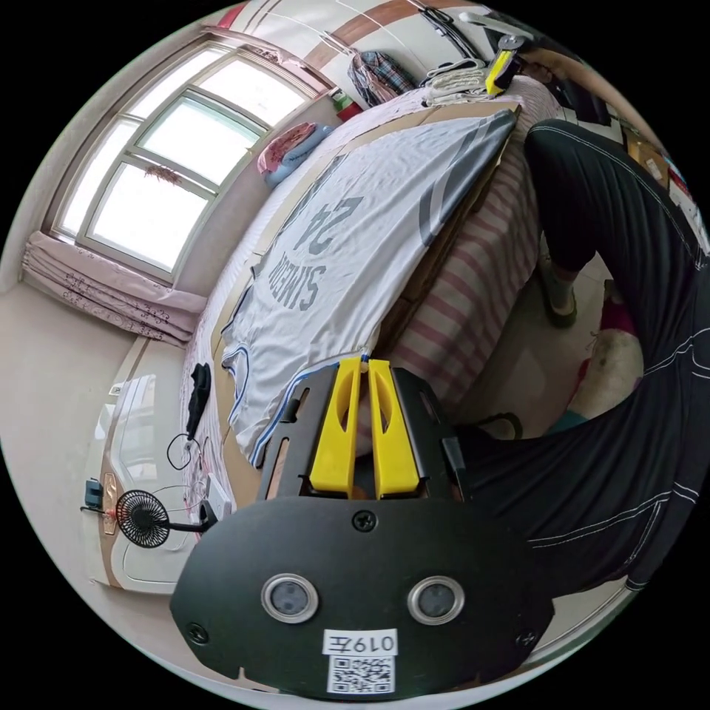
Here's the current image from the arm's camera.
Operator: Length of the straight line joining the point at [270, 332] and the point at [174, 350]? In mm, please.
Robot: 2822 millimeters
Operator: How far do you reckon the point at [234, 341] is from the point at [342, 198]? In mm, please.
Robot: 733 millimeters
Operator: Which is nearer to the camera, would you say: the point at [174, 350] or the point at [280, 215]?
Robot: the point at [280, 215]
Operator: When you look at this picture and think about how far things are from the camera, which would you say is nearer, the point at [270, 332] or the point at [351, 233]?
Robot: the point at [351, 233]
